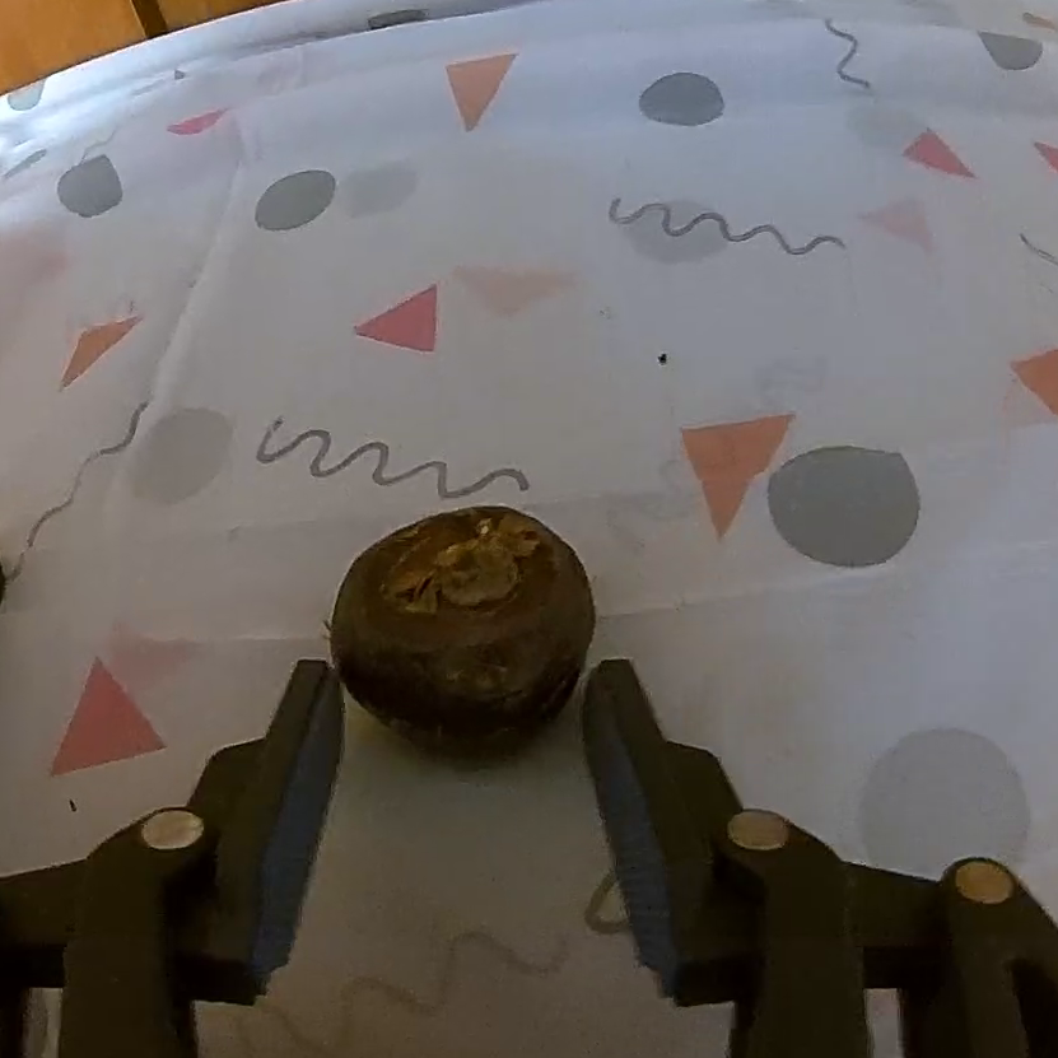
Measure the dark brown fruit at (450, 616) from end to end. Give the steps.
Actual span: about 4.1 cm
Opposite edges: (354, 560), (574, 689)
Span in the image = sqrt((574 - 354)^2 + (689 - 560)^2) = 255 px
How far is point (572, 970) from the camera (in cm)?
9.7
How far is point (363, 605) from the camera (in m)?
0.121
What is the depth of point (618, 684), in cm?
11.0
